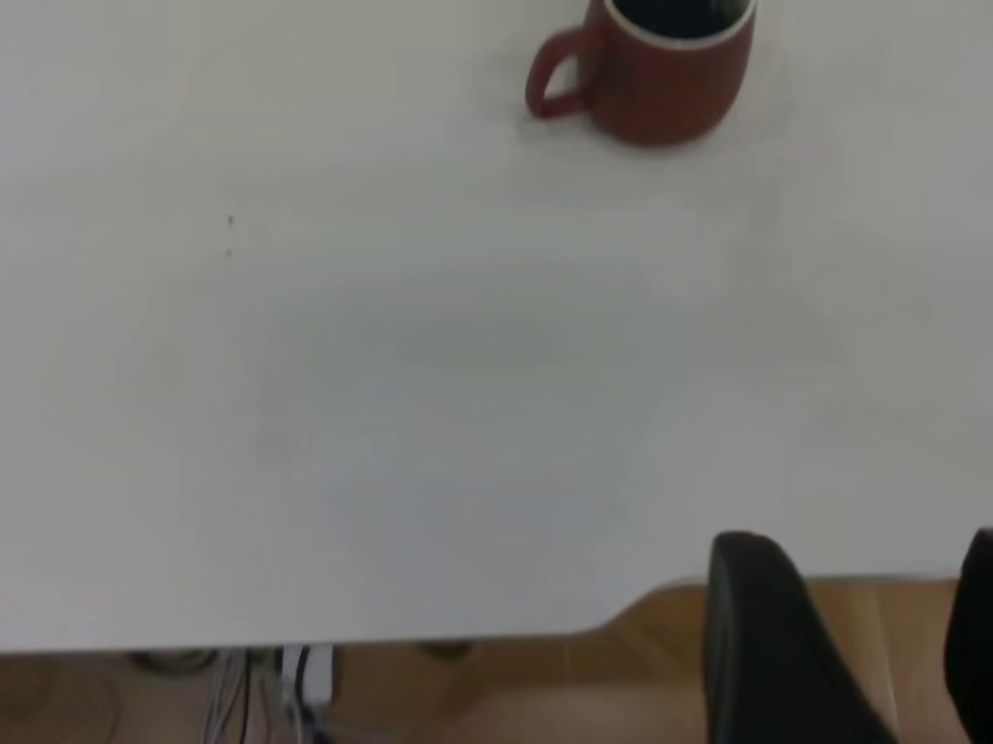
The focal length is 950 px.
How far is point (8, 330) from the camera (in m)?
0.503
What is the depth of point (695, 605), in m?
0.480
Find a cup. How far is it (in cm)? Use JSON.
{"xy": [655, 70], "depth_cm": 47.7}
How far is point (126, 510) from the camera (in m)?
0.471
